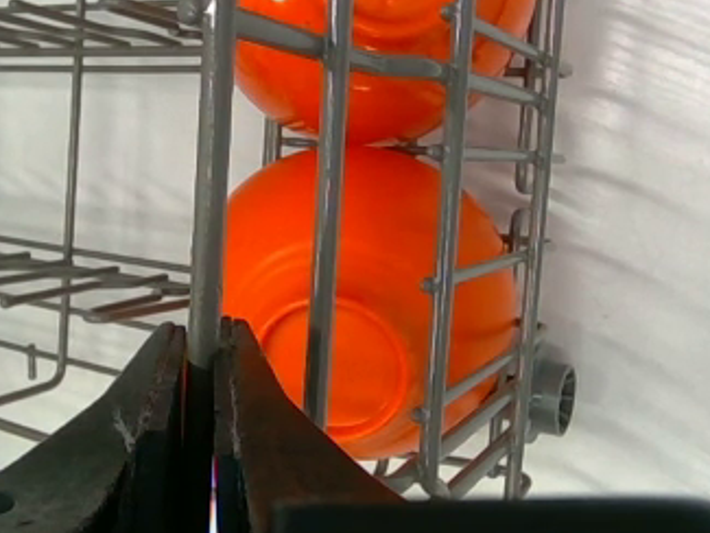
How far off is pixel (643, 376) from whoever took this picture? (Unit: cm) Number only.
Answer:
33.2
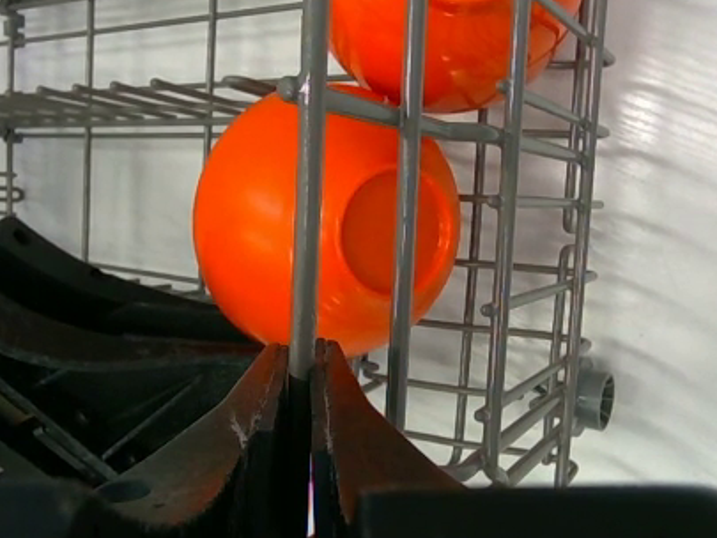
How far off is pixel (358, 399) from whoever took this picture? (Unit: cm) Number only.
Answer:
10.7
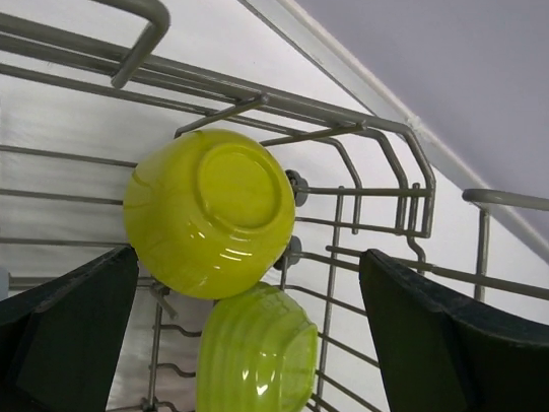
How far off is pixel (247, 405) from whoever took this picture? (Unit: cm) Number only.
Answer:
22.9
